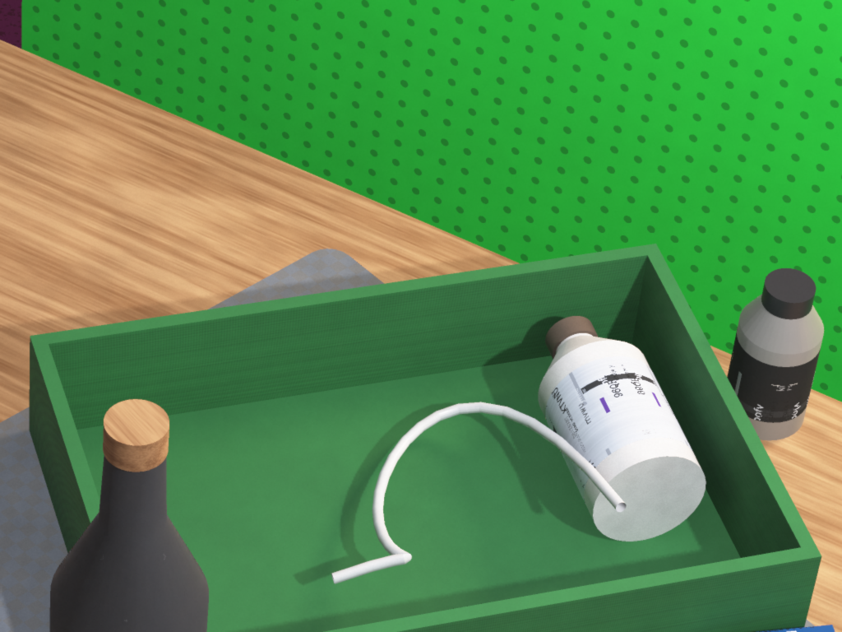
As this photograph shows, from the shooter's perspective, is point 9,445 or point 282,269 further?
point 282,269

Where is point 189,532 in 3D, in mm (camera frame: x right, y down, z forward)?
(-131, 122, 1872)

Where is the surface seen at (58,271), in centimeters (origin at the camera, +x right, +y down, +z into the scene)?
(-22.1, -2.7, 202.7)

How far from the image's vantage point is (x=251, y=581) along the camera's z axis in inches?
72.80

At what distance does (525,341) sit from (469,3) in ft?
1.26

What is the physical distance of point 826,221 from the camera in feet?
7.38

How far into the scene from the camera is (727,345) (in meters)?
2.36

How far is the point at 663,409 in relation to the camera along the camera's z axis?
189.0 centimetres

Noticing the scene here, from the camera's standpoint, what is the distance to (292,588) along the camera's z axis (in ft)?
6.06

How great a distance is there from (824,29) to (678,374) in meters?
0.32

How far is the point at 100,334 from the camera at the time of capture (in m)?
1.88

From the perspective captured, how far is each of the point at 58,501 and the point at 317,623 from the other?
0.535 ft

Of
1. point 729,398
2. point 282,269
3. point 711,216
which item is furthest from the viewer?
point 711,216

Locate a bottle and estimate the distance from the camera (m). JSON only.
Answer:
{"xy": [618, 432], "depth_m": 1.868}

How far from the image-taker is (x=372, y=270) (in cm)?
205.2

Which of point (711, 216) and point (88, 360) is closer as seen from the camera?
point (88, 360)

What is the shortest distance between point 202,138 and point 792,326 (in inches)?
16.91

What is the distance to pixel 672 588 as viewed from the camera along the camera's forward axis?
70.11 inches
